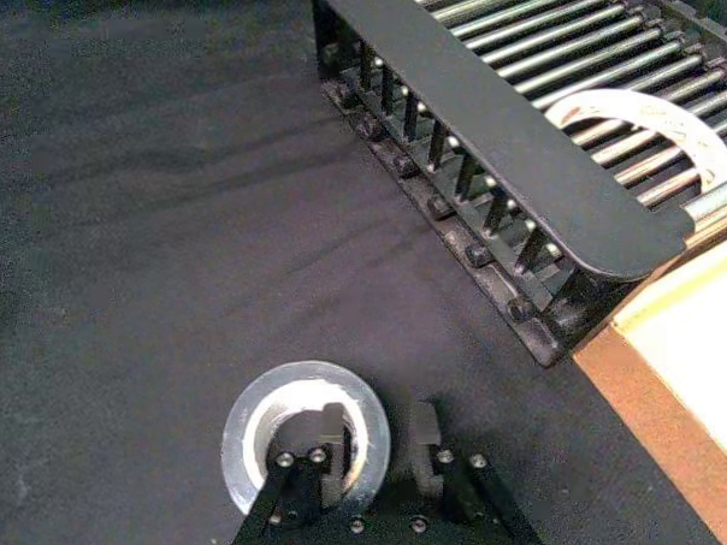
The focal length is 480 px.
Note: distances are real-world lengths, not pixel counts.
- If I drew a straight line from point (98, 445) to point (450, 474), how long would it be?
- My estimate is 14.1 centimeters.
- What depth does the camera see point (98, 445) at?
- Its depth is about 18.9 centimeters.
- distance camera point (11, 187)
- 26.3 centimeters from the camera.
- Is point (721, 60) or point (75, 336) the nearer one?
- It looks like point (75, 336) is nearer.
